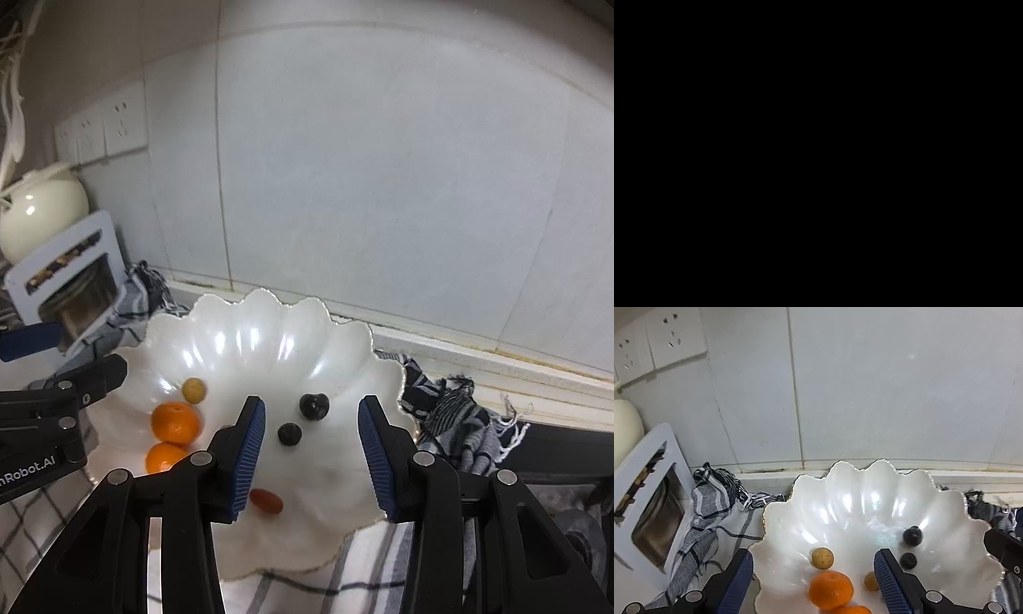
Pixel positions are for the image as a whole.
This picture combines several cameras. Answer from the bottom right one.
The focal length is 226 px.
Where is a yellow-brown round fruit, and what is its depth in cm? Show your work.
Pixel: (822, 557)
Edge pixels: (810, 558), (834, 558)
Size in pixels = 834 - 810 = 24 px
Real size ≈ 2.8 cm
Depth = focal length × real size / size in pixels = 226 × 2.8 / 24 = 26.4 cm
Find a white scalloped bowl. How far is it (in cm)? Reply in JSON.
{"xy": [853, 502], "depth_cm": 31.2}
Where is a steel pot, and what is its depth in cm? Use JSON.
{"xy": [661, 527], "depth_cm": 26.8}
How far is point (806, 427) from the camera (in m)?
0.299
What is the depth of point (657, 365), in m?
0.217
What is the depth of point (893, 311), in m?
0.181
